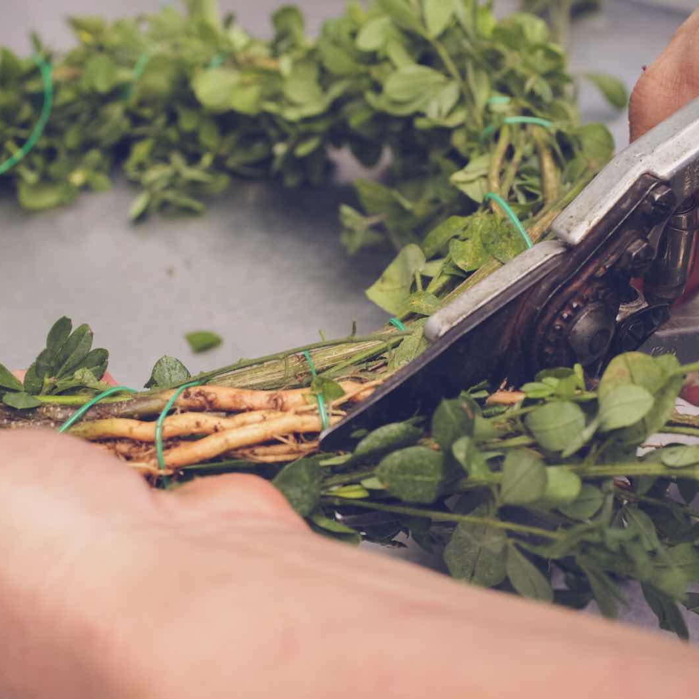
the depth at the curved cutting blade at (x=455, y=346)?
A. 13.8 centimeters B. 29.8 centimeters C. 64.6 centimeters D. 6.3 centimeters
B
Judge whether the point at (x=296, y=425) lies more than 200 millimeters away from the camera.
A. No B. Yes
B
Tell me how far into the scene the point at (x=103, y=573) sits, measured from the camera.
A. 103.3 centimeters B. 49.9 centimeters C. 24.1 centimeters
C
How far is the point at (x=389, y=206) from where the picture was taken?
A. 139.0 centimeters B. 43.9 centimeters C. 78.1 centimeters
B
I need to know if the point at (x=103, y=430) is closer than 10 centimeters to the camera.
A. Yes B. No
B
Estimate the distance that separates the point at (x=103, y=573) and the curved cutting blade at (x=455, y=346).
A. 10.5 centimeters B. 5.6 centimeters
A
